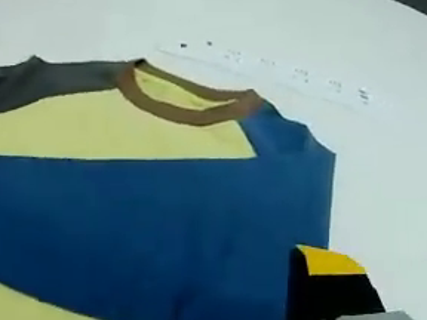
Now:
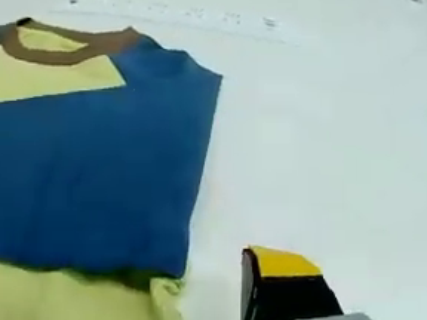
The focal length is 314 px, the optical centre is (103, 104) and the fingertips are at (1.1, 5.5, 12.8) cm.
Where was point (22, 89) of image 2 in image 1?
[151, 147]
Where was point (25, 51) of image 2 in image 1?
[148, 100]
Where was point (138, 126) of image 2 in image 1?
[273, 204]
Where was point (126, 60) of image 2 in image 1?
[254, 127]
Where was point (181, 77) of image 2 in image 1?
[304, 154]
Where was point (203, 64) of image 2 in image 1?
[320, 140]
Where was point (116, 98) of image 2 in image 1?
[249, 171]
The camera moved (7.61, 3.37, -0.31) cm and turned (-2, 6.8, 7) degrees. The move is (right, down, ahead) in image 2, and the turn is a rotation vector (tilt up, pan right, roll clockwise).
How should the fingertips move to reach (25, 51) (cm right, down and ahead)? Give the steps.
Same point in image 1: (148, 100)
Lens distortion: small
Without the rotation = (148, 100) rotated by (2, -6.8, -7) degrees = (109, 86)
Parallax in x = 109 - 25 = 84 px
Pixels from centre = 109 - 103 = 6 px
Depth = (focal length × move right - pixels from centre × move ahead) / parallax = (314 × 7.61 - 6 × (-0.31)) / 84 = (2389.54 - (-1.86)) / 84 = 2391.4 / 84 = 28.5 cm
Right of the camera ≈ -7.3 cm
Down from the camera ≈ -5.0 cm
From the fingertips = (right, down, depth) - fingertips = (-7.3, -5.0, 28.5) - (1.1, 5.5, 12.8) = (-8.4, -10.5, 15.7) cm
Would the fingertips close on that exact spot? no
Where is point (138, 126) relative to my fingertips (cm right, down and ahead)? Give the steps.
Same point in image 1: (273, 204)
Lens distortion: too large to triangulate
Depth ≈ 19.9 cm
Right of the camera = (x - centre x) × depth / focal length = (138 - 103) × 19.9 / 314 = 2.2 cm
Down from the camera = (y - centre y) × depth / focal length = (126 - 104) × 19.9 / 314 = 1.4 cm
From the fingertips = (right, down, depth) - fingertips = (2.2, 1.4, 19.9) - (1.1, 5.5, 12.8) = (1.1, -4.1, 7.1) cm
Would the fingertips close on that exact spot? no
